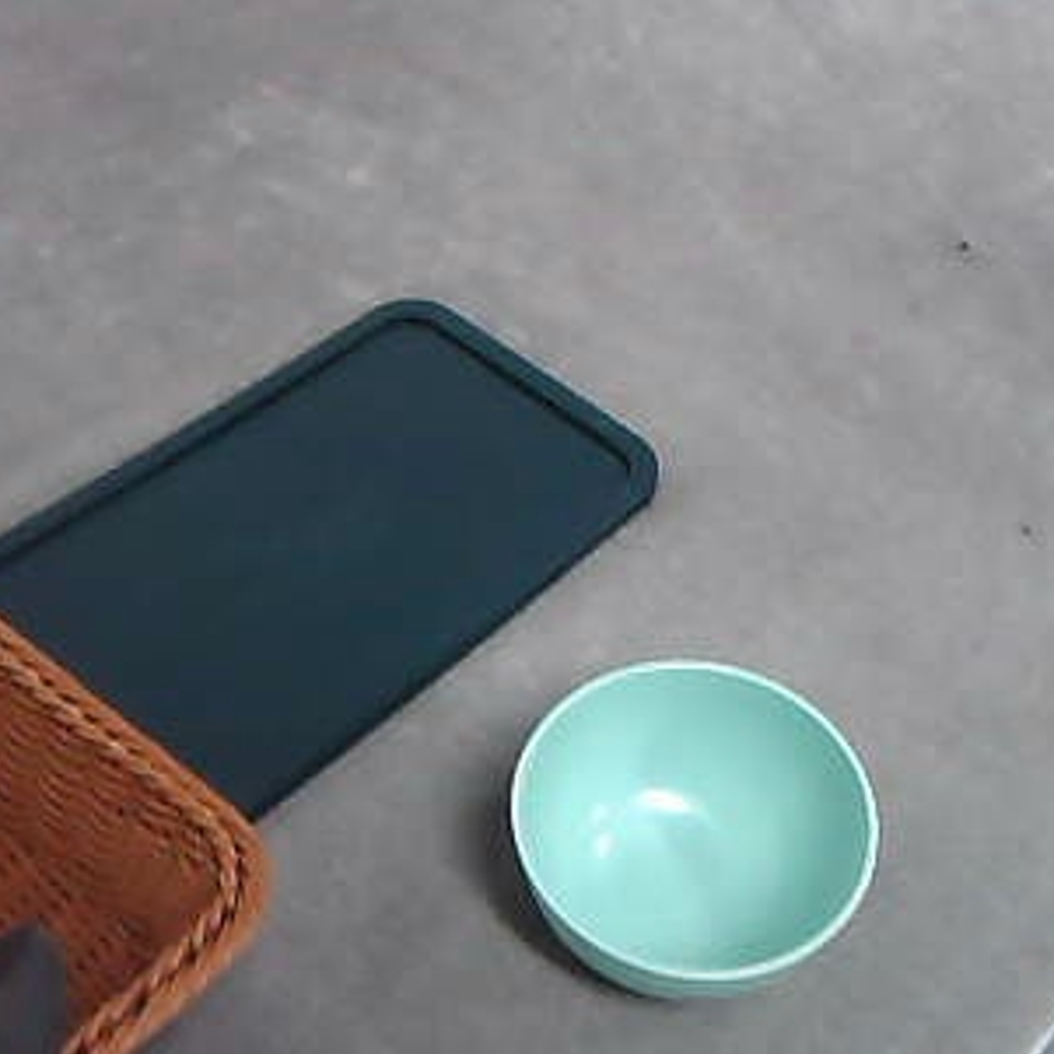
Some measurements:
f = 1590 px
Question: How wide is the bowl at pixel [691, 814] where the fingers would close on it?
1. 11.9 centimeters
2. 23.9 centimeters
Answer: 1. 11.9 centimeters

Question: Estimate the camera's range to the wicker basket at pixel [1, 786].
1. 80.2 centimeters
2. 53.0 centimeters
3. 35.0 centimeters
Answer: 2. 53.0 centimeters

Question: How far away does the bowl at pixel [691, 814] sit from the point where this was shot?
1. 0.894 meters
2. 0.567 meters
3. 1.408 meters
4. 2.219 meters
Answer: 2. 0.567 meters

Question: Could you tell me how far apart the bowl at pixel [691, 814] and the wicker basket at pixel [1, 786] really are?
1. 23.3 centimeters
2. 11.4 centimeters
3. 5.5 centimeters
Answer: 1. 23.3 centimeters

